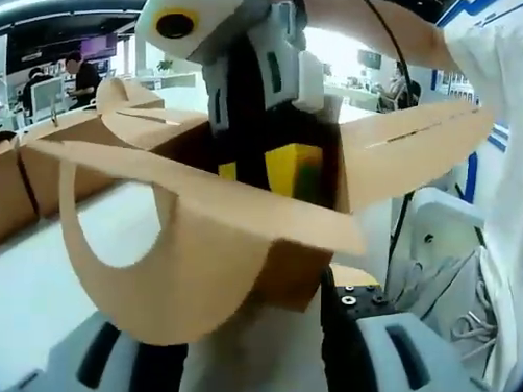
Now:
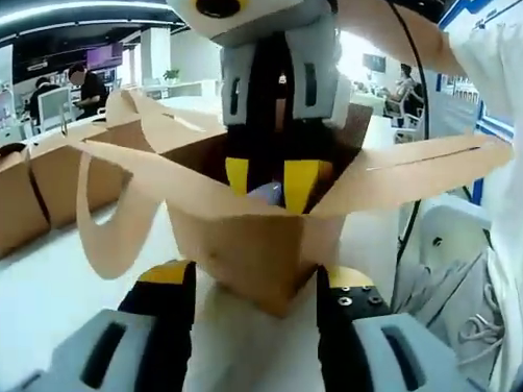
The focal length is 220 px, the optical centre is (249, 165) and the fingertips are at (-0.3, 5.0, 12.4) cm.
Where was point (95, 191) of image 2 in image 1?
[84, 179]
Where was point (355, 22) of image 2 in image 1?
[337, 18]
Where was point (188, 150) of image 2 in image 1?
[169, 144]
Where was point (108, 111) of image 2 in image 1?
[98, 99]
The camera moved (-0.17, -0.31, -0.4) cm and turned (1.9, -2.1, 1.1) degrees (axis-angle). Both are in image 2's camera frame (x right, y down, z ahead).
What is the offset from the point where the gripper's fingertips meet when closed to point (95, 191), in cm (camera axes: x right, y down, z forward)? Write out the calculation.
In image 1: (84, 179)
Lens distortion: too large to triangulate
Depth ≈ 19.7 cm
Right of the camera ≈ -17.0 cm
Down from the camera ≈ 2.9 cm
Offset = (right, down, depth) - fingertips = (-17.0, 2.9, 19.7) - (-0.3, 5.0, 12.4) = (-16.7, -2.1, 7.3) cm
If I closed now, would that point be between the fingertips? no
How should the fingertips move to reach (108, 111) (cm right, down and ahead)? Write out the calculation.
In image 1: (98, 99)
Lens distortion: too large to triangulate
Depth ≈ 22.6 cm
Right of the camera ≈ -17.5 cm
Down from the camera ≈ -6.7 cm
Offset = (right, down, depth) - fingertips = (-17.5, -6.7, 22.6) - (-0.3, 5.0, 12.4) = (-17.2, -11.7, 10.2) cm
If I closed now, would that point be between the fingertips? no
